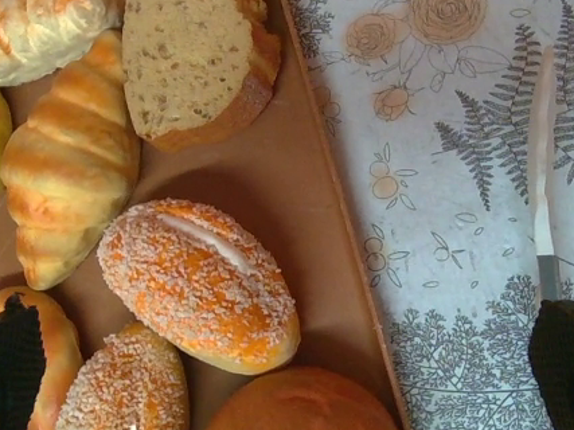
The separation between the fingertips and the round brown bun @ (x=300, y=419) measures 13 cm.
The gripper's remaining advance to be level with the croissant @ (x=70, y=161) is 17 cm.
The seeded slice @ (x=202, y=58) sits 21 cm from the gripper's fingertips.
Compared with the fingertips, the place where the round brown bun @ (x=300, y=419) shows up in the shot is lower.
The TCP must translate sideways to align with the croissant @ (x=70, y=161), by 11 cm to the left.
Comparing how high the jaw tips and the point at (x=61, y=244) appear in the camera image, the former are lower.
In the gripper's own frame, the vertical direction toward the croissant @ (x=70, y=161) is down.
